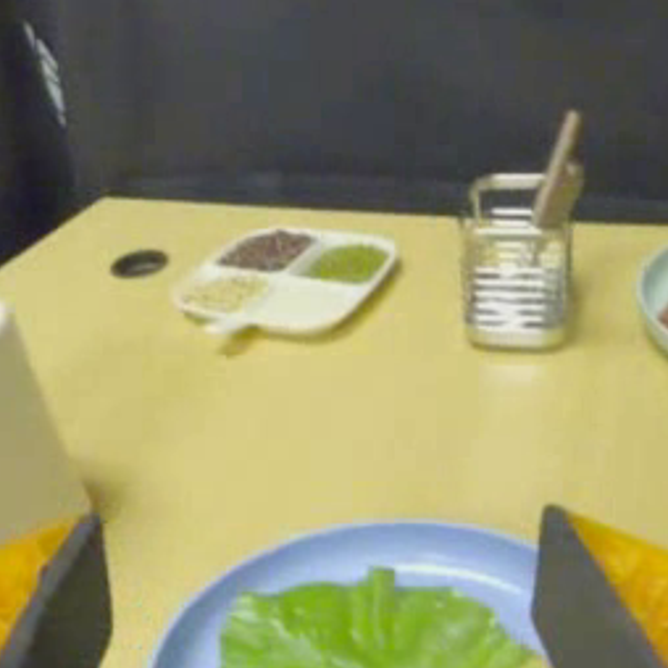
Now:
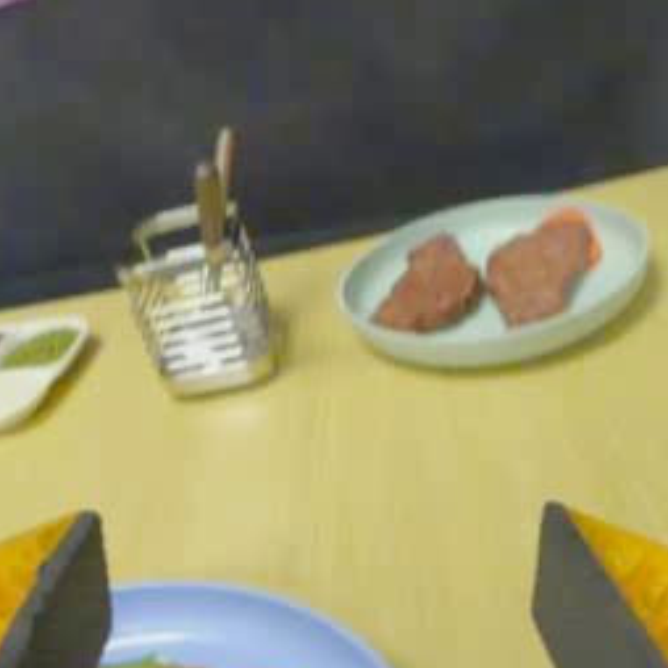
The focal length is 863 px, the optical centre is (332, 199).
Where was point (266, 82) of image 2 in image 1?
[604, 50]
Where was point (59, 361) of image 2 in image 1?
[367, 281]
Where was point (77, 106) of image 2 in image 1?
[422, 37]
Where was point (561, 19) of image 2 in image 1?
out of view
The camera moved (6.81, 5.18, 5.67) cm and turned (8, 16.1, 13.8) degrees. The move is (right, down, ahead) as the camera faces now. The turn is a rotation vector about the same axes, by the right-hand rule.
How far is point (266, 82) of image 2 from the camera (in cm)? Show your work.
Same point in image 1: (604, 50)
Lens distortion: too large to triangulate
Depth by eye ≈ 84.5 cm
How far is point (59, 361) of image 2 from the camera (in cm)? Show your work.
Same point in image 1: (367, 281)
Lens distortion: too large to triangulate
Depth by eye ≈ 59.7 cm
